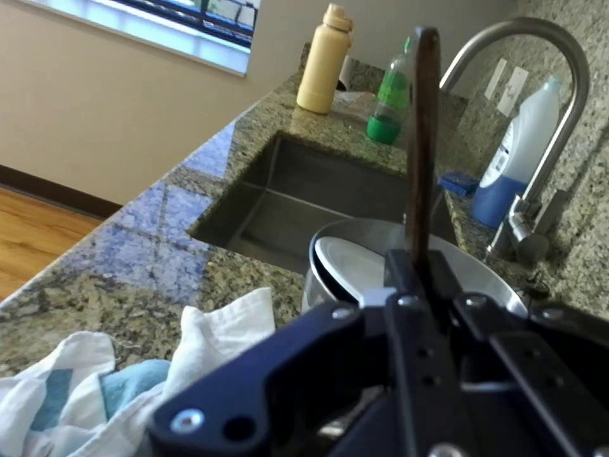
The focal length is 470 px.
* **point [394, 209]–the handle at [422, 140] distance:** 101.2 centimeters.
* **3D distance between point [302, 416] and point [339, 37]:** 121.5 centimeters.
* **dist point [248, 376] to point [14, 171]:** 248.0 centimeters.
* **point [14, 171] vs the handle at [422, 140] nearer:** The handle at [422, 140].
